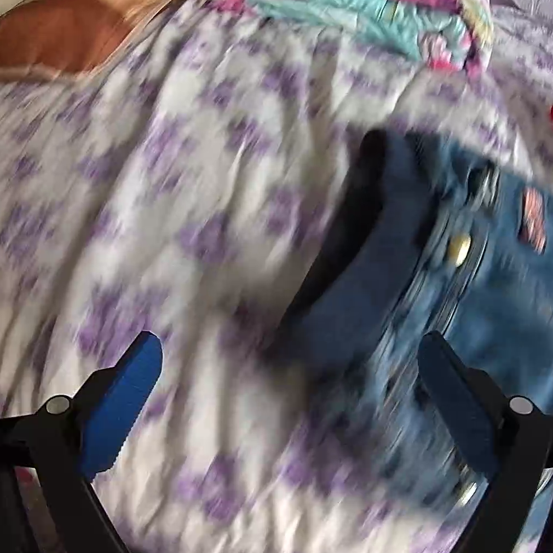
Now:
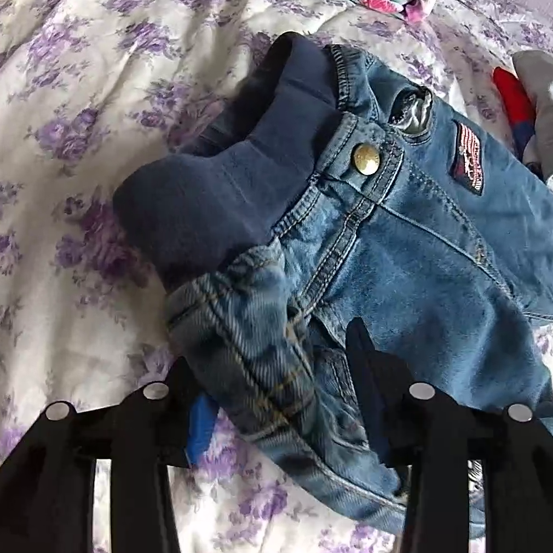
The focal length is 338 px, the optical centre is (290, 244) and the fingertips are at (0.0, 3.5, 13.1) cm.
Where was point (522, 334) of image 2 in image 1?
out of view
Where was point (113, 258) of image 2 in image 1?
[267, 344]
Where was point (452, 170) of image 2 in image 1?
[520, 234]
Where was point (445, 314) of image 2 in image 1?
[521, 363]
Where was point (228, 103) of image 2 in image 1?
[338, 205]
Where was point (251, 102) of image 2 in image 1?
[358, 203]
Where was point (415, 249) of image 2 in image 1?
[497, 316]
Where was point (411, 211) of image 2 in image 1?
[494, 285]
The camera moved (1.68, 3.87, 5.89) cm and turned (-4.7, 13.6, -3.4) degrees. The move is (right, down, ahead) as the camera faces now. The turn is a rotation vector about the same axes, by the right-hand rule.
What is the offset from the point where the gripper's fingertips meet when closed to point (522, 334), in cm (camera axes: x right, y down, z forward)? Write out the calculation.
In image 1: out of view, so can't triangulate
Estimated depth ≈ 18.0 cm
Right of the camera ≈ 15.5 cm
Down from the camera ≈ 6.0 cm
From the fingertips = (right, down, depth) - fingertips = (15.5, 6.0, 18.0) - (0.0, 3.5, 13.1) = (15.5, 2.5, 4.9) cm
Would closing now pinch that exact spot? no
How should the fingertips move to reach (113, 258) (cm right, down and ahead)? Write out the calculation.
In image 1: (267, 344)
Lens distortion: too large to triangulate
Estimated depth ≈ 14.6 cm
Right of the camera ≈ -8.5 cm
Down from the camera ≈ 0.7 cm
From the fingertips = (right, down, depth) - fingertips = (-8.5, 0.7, 14.6) - (0.0, 3.5, 13.1) = (-8.5, -2.8, 1.5) cm
Would closing now pinch that exact spot? no
